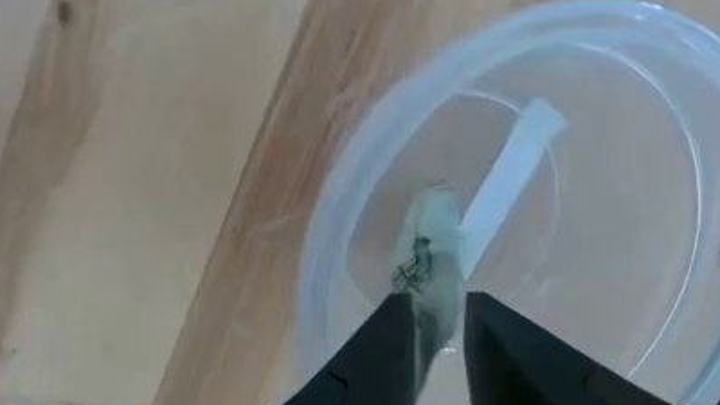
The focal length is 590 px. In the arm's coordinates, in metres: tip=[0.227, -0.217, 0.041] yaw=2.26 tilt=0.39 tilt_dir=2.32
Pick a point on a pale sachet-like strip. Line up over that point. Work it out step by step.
Pale sachet-like strip: pixel (506, 180)
Going straight down, the gripper lands at: (416, 294)
Offset right in the picture: about 0.040 m
Offset up in the picture: about 0.011 m
Picture right, in the arm's axes = (cos(yaw), sin(yaw)) = (cos(2.26), sin(2.26)) = (-0.636, 0.772)
Picture up, in the arm's axes = (-sin(yaw), cos(yaw)) = (-0.772, -0.636)
Move = offset right * picture right + offset up * picture up = 0.040 * (-0.636, 0.772) + 0.011 * (-0.772, -0.636) = (-0.034, 0.024) m
Target = tip + move = (0.227, -0.217) + (-0.034, 0.024) = (0.193, -0.193) m
Distance to move = sqrt((-0.034)^2 + 0.024^2) = 0.042 m
Already lined up (within 0.02 m)? 0.042 >= 0.02, so no
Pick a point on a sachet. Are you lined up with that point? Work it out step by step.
Sachet: pixel (429, 254)
Going straight down, the gripper lands at: (416, 294)
Offset right in the picture: about 0.004 m
Offset up in the picture: about 0.007 m
Picture right, in the arm's axes = (cos(yaw), sin(yaw)) = (cos(2.26), sin(2.26)) = (-0.636, 0.772)
Picture up, in the arm's axes = (-sin(yaw), cos(yaw)) = (-0.772, -0.636)
Move = offset right * picture right + offset up * picture up = 0.004 * (-0.636, 0.772) + 0.007 * (-0.772, -0.636) = (-0.008, -0.001) m
Target = tip + move = (0.227, -0.217) + (-0.008, -0.001) = (0.219, -0.218) m
Distance to move = sqrt((-0.008)^2 + (-0.001)^2) = 0.008 m
Lined up (within 0.02 m)? 0.008 < 0.02, so yes
